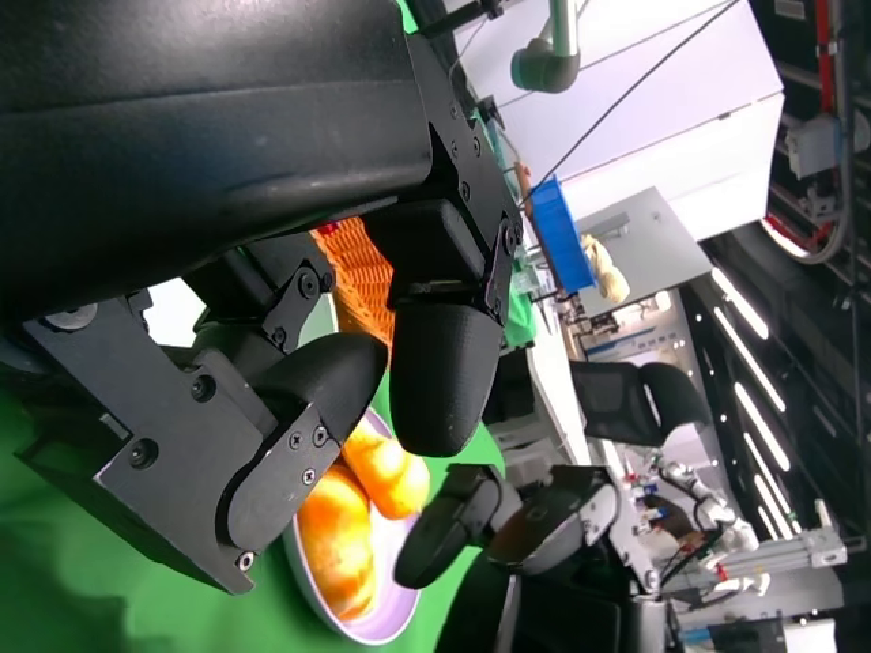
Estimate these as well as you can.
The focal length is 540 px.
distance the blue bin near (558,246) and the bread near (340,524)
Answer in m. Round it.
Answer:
0.92 m
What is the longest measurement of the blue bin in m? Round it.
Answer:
0.26 m
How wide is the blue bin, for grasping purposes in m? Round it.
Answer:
0.08 m
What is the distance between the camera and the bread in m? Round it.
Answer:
0.37 m
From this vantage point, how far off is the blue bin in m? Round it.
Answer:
1.18 m
